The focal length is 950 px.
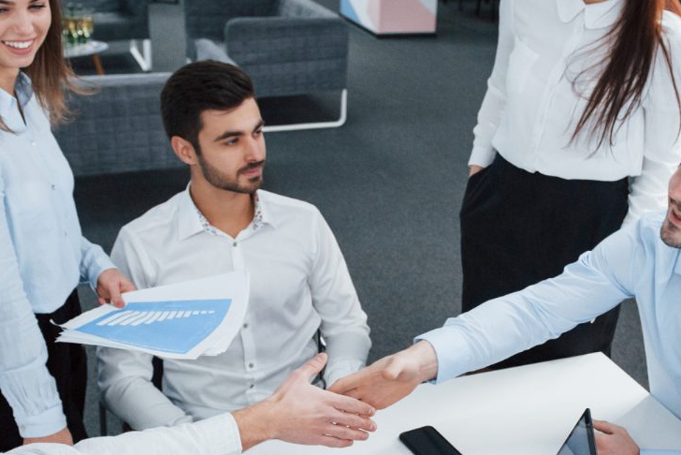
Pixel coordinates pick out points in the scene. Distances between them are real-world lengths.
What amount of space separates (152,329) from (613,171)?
1.33 meters

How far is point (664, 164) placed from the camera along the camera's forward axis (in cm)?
250

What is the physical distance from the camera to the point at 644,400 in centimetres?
206

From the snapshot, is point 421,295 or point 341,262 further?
point 421,295

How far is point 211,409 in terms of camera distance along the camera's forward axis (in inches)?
90.7

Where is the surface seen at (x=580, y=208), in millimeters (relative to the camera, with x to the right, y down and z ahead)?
(658, -53, 2575)

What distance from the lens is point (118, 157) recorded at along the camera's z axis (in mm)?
5199

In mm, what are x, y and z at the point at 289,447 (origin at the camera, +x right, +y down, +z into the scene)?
(-100, 434, 1851)

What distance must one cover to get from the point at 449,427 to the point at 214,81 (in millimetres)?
1023

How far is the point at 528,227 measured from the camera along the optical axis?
8.73ft

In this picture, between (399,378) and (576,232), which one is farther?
(576,232)

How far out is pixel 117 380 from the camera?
223 cm

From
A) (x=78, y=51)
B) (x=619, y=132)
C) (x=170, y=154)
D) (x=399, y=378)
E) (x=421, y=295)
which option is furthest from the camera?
(x=78, y=51)

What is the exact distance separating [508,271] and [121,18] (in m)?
5.69

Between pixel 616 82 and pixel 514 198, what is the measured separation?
1.44 feet

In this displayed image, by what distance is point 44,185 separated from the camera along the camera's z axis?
2090 mm

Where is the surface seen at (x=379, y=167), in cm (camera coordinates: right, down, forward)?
(24, -37, 592)

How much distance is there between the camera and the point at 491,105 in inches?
113

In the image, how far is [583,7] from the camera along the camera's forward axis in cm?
250

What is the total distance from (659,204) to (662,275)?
0.51 m

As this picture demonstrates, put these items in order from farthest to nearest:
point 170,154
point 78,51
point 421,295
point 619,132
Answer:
point 78,51 → point 170,154 → point 421,295 → point 619,132

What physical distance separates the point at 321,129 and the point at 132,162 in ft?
5.57

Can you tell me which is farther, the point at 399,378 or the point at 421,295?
the point at 421,295
